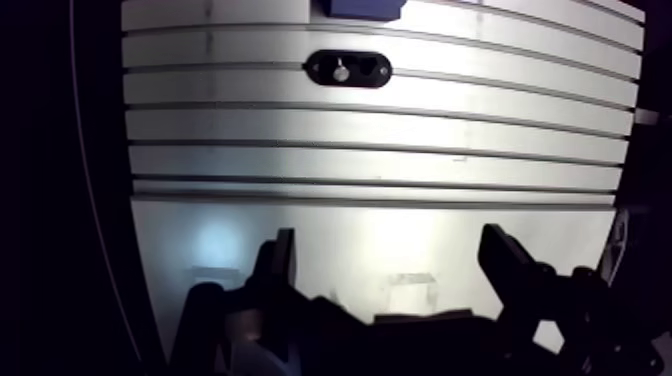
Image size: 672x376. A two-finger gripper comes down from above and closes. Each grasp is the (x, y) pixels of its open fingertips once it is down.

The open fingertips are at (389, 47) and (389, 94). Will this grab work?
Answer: No

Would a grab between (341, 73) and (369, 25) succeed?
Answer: No

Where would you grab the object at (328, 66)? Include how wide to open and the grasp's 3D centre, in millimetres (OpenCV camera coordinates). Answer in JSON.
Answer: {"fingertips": [[349, 93], [350, 43]], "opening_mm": 63, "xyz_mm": [35, -151, 454]}

